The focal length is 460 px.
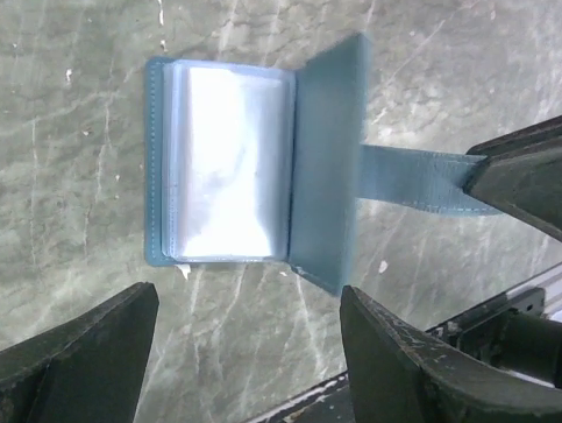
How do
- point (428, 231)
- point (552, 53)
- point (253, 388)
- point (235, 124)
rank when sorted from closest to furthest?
1. point (235, 124)
2. point (253, 388)
3. point (428, 231)
4. point (552, 53)

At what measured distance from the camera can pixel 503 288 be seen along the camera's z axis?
504 mm

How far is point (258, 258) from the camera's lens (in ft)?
0.872

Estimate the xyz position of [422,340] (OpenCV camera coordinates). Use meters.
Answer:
(0.032, 0.029, 0.103)

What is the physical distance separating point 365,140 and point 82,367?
28.4 cm

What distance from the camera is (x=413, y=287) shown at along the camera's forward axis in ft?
1.284

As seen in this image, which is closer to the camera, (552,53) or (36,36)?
(36,36)

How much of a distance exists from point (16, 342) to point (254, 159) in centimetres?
14.7

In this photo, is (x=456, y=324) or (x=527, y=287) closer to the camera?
(x=456, y=324)

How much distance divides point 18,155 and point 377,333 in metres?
0.171

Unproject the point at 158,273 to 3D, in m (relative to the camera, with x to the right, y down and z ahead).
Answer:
(-0.065, 0.033, 0.240)

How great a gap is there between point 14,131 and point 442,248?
350 mm

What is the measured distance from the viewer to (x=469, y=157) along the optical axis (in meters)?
0.149

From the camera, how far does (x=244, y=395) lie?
283 millimetres

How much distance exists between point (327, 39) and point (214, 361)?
21.8cm

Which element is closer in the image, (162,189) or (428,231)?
(162,189)

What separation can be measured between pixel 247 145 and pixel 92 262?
0.101m

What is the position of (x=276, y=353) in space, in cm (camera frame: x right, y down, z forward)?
(-0.3, 9.4, 29.8)

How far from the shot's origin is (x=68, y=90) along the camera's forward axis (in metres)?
0.206

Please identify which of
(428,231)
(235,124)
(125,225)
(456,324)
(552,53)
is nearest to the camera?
(125,225)

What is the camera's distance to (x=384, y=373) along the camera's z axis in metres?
0.097

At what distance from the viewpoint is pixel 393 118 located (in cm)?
35.6

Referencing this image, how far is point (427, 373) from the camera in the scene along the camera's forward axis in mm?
80
